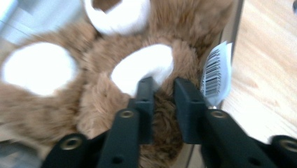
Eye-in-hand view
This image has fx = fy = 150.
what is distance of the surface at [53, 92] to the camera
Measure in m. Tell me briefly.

The depth is 0.124 m.

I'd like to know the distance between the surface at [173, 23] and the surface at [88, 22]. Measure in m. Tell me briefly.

About 0.075 m apart.

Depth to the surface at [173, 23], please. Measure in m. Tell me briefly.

Roughly 0.131 m.

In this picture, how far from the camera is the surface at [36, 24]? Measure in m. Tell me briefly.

About 0.263 m.

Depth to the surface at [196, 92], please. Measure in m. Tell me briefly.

Its depth is about 0.087 m.

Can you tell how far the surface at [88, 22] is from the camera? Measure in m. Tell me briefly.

It's about 0.135 m away.

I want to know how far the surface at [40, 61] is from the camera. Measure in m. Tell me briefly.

0.117 m, roughly.

